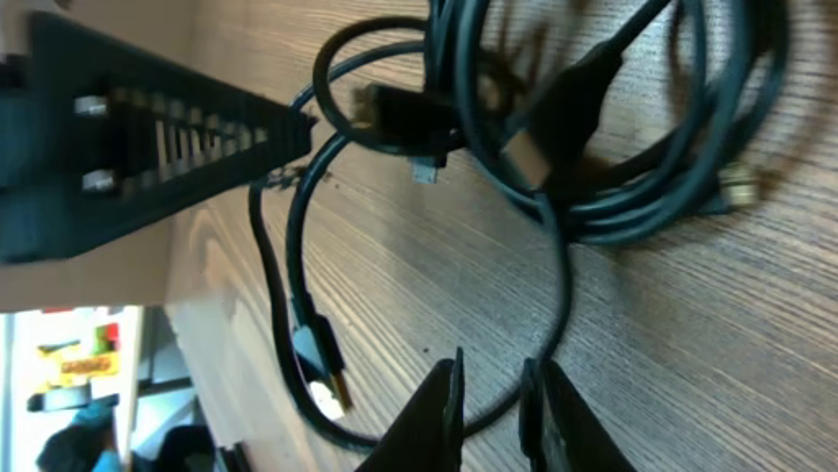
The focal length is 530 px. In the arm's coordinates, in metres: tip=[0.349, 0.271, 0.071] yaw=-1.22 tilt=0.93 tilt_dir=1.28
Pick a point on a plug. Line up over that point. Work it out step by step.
Plug: pixel (557, 123)
Spot straight below the gripper: (711, 327)
Offset right in the picture ≈ -0.035 m
Offset up in the picture ≈ 0.060 m
Picture right, in the arm's axes = (cos(yaw), sin(yaw)) = (cos(-1.22), sin(-1.22)) = (0.344, -0.939)
Picture up, in the arm's axes = (-sin(yaw), cos(yaw)) = (0.939, 0.344)
Move = offset right × picture right + offset up × picture up = -0.035 × (0.344, -0.939) + 0.060 × (0.939, 0.344) = (0.044, 0.054) m
New position = tip + move = (0.349, 0.271) + (0.044, 0.054) = (0.393, 0.325) m
Distance to move = √(0.044² + 0.054²) = 0.070 m
Lined up before moving (within 0.02 m)? 0.070 ≥ 0.02, so no
